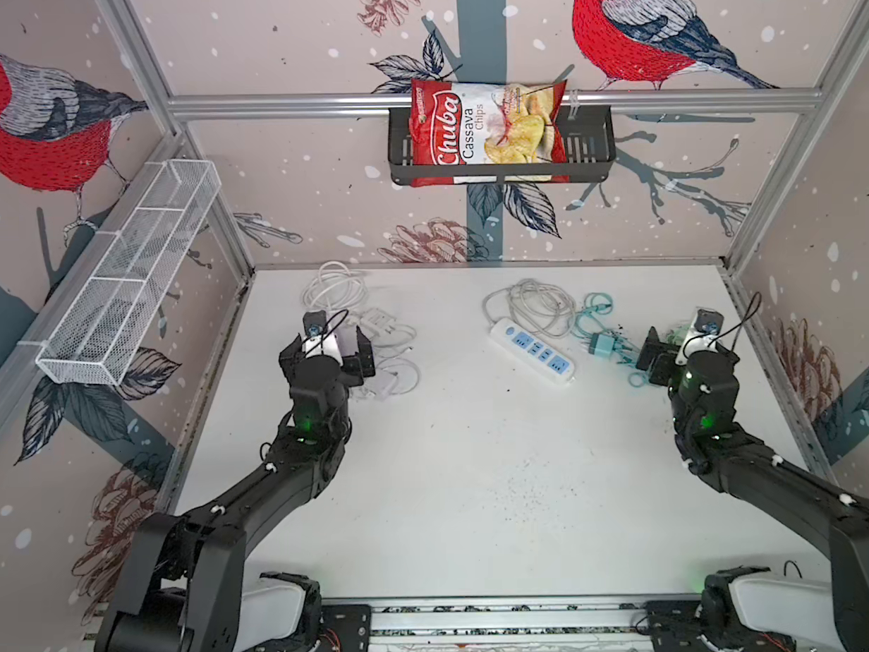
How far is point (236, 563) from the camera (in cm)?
43.7
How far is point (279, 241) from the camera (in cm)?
124.3
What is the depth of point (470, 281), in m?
1.222
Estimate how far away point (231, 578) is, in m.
0.433
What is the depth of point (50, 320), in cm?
66.9
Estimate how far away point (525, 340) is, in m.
1.064
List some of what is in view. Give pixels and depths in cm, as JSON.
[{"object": "white wire shelf", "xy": [101, 329], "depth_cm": 72.3}]
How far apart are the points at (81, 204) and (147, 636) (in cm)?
64.1
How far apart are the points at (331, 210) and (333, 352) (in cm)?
52.3
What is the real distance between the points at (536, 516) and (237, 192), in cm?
90.8
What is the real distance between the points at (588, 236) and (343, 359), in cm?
72.5
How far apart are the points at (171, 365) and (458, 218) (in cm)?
67.7
